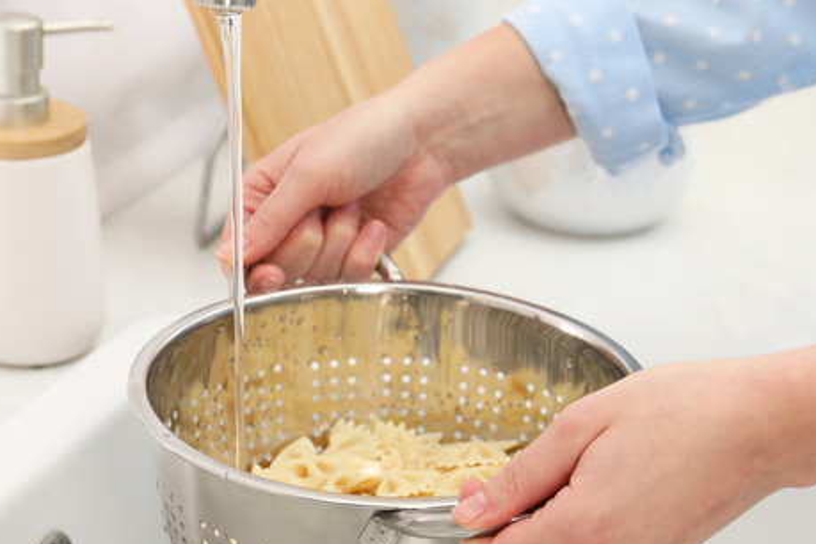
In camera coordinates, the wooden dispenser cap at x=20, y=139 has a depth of 116.2 cm.
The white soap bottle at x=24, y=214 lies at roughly 117.7 cm from the camera.
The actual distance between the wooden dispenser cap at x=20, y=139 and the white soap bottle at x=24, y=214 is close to 3.9 cm.
